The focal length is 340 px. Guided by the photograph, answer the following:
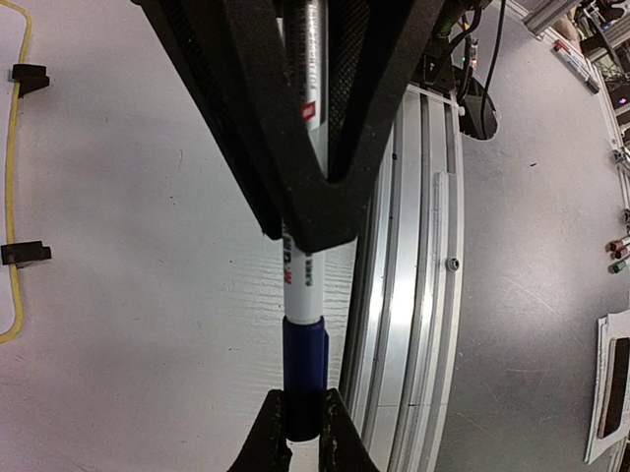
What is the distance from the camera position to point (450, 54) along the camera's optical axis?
0.309 metres

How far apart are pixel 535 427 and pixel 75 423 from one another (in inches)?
17.28

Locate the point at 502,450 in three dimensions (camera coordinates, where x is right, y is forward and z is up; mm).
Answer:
(200, 250, -226)

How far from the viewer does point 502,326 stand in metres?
0.275

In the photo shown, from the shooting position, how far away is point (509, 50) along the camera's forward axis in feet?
1.261

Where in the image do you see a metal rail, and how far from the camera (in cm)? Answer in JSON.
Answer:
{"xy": [413, 295], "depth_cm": 25.7}

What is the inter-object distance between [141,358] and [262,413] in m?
0.171

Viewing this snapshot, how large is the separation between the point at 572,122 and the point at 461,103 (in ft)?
0.878

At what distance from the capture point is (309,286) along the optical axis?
0.079 metres

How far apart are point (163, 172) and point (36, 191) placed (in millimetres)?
110

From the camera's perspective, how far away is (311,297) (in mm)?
79

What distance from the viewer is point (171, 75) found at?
252mm

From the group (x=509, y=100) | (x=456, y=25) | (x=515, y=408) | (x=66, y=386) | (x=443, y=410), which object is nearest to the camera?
(x=66, y=386)

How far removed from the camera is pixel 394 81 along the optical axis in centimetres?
6.5

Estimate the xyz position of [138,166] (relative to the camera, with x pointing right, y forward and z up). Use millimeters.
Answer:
(-128, 231, 48)

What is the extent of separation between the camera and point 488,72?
0.337 meters

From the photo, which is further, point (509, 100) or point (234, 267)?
point (509, 100)

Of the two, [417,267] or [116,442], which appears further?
[417,267]
